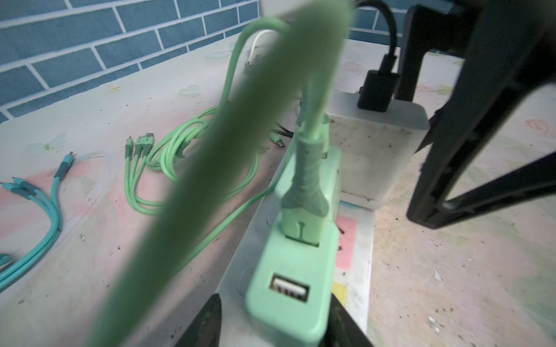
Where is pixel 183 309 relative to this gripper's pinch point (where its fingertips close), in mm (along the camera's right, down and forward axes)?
(-56, 22, 33)

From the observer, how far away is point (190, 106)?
0.293 m

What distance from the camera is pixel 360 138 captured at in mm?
101

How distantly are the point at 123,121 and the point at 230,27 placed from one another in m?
0.440

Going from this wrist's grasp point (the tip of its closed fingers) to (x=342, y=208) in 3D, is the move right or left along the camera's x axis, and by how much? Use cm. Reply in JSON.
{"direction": "right", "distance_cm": 5.0}

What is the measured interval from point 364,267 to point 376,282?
3.8cm

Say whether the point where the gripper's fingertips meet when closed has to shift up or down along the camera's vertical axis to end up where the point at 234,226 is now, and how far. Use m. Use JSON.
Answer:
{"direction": "up", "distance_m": 0.022}

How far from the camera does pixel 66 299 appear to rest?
13.4cm

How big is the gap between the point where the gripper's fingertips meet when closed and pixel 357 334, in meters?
0.042

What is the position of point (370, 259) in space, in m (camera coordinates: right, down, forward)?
(0.058, 0.038, 0.113)

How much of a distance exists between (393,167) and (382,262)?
0.242ft

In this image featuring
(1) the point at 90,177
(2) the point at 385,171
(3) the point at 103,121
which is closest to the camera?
(2) the point at 385,171

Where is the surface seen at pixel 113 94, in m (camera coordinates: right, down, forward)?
(-0.261, -0.148, 0.323)

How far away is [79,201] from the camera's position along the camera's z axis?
7.39 inches

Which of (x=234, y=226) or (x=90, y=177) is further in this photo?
(x=90, y=177)

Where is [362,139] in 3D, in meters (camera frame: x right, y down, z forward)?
(0.048, -0.024, 0.101)

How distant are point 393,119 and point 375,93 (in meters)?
0.015

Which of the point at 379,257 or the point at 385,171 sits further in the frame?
the point at 379,257

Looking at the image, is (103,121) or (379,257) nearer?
(379,257)

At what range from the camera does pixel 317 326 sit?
0.179ft

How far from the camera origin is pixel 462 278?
0.446 ft

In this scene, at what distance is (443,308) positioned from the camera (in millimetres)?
125

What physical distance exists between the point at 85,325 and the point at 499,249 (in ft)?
0.972

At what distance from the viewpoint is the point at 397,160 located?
101 mm

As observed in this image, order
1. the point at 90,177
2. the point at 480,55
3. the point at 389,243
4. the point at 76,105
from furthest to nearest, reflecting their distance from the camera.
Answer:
the point at 76,105
the point at 90,177
the point at 389,243
the point at 480,55

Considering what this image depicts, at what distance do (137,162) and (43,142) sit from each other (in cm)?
14.8

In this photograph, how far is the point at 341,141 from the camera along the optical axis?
0.345 ft
